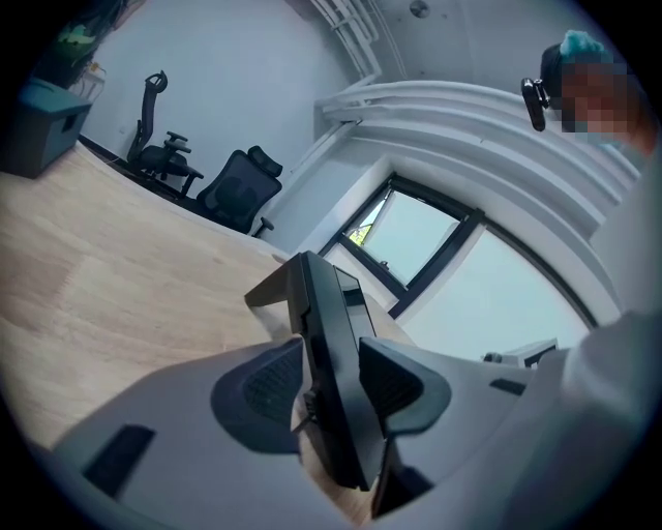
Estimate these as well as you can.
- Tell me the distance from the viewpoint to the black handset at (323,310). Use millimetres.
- I'd estimate 107 millimetres.
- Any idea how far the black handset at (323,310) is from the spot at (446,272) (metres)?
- Approximately 1.209 metres.
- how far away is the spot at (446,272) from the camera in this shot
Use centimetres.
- Approximately 98.3 centimetres.
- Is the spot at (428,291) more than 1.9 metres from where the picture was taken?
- no
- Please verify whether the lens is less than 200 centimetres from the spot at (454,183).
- yes
